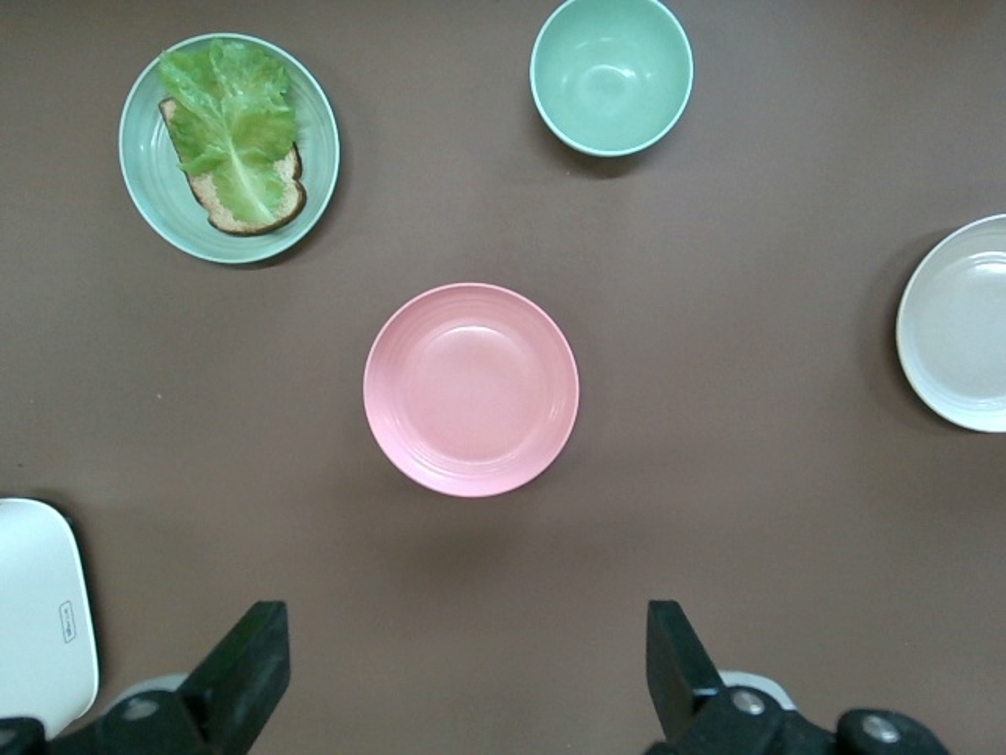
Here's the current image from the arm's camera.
**What's the minimum gripper opening that fits around the round pale pink plate @ (469, 378)? In m, please. Tell me briefly.**
0.195 metres

**what depth is the pale green bowl @ (613, 69) at
In m, please. Tell me briefly.**
Close to 0.536 metres.

**Tell me the distance from the viewpoint to the round pale pink plate @ (469, 378). In m, please. Answer in a sentence.**
The round pale pink plate @ (469, 378) sits about 0.578 metres away.

